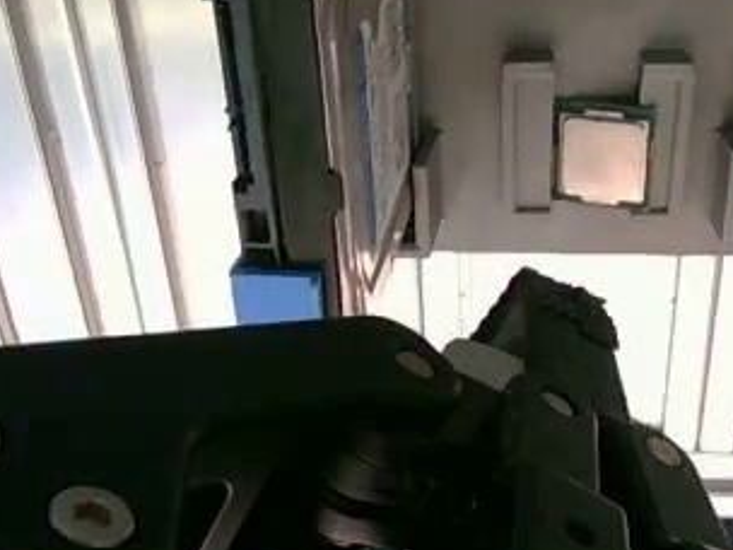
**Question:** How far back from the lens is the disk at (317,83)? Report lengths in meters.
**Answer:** 0.202

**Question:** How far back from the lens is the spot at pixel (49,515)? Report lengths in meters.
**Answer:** 0.075

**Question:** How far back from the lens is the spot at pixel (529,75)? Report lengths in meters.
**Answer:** 0.331

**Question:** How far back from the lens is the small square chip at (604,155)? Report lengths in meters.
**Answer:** 0.338

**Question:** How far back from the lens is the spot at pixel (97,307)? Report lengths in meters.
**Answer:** 0.422

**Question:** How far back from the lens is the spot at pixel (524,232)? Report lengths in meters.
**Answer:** 0.364

